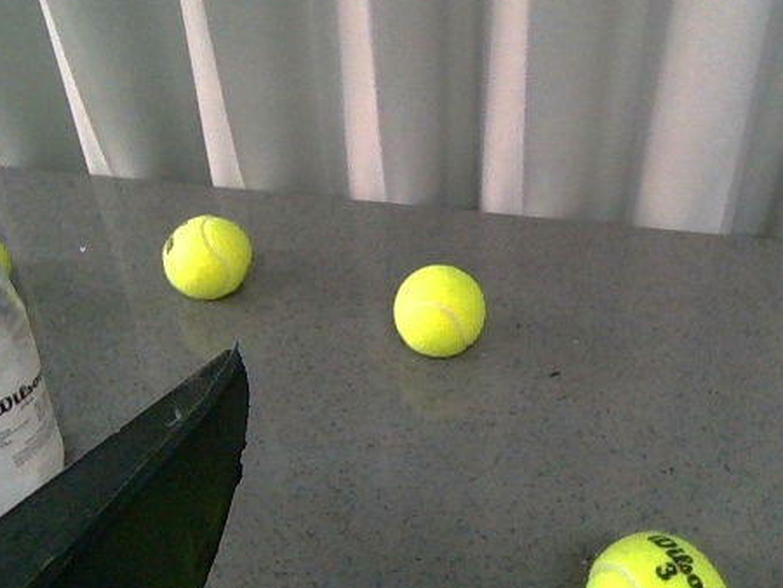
you're the gripper. is the ball at 651,580 less than 0.1 m from your fingertips? Answer yes or no.
no
